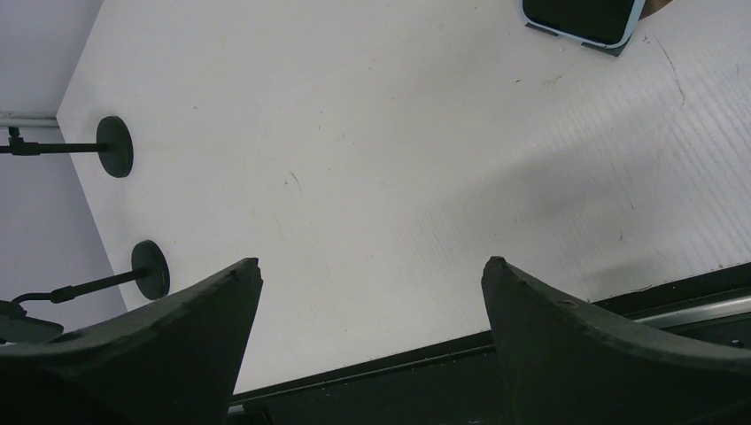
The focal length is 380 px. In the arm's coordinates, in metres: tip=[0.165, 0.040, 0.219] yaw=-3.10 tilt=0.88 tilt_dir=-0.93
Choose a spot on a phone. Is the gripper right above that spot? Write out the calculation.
Phone: pixel (595, 21)
Where the gripper would land: (513, 198)
Error right in the picture ≈ 0.051 m
Error up in the picture ≈ 0.121 m
Picture right, in the arm's axes = (cos(yaw), sin(yaw)) = (cos(-3.10), sin(-3.10)) = (-0.999, -0.042)
Picture up, in the arm's axes = (-sin(yaw), cos(yaw)) = (0.042, -0.999)
Move = error right × picture right + error up × picture up = 0.051 × (-0.999, -0.042) + 0.121 × (0.042, -0.999) = (-0.046, -0.123) m
Target = tip + move = (0.165, 0.040) + (-0.046, -0.123) = (0.119, -0.083) m
Length of the move = √((-0.046)² + (-0.123)²) = 0.131 m
Lined up (within 0.02 m)? 0.131 ≥ 0.02, so no
